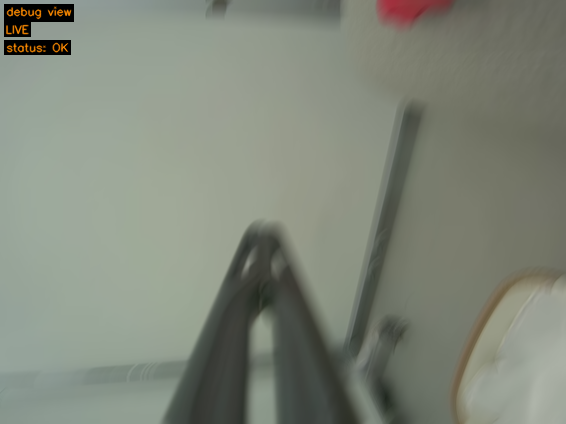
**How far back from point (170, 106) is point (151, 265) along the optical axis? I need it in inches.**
5.9

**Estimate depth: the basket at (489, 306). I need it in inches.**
15.6

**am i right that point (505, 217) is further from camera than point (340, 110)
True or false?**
false

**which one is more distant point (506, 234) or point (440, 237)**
point (440, 237)

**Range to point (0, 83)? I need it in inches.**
19.2

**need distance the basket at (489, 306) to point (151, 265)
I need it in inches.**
27.7

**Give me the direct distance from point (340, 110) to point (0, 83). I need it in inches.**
27.8

